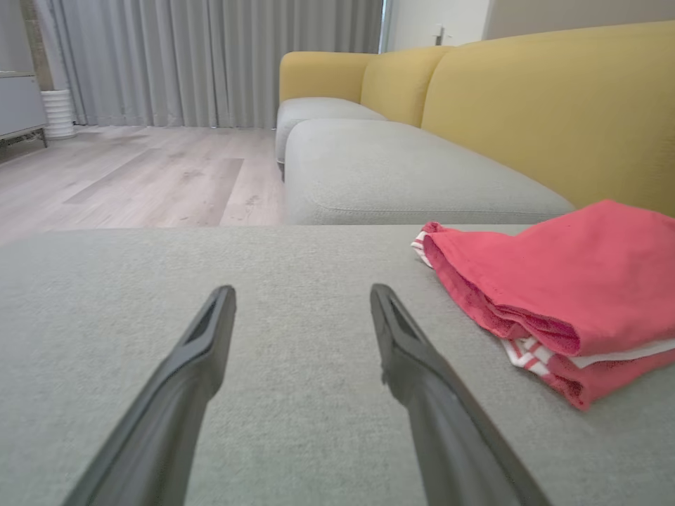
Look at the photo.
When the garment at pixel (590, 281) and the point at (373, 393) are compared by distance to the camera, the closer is the point at (373, 393).
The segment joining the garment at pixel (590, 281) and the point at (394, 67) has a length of six feet.
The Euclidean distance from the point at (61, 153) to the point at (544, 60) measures nine feet.
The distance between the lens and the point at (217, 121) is eleven feet.
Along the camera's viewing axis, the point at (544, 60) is three feet out.
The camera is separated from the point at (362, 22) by eleven feet.
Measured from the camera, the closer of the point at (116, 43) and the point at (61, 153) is the point at (61, 153).
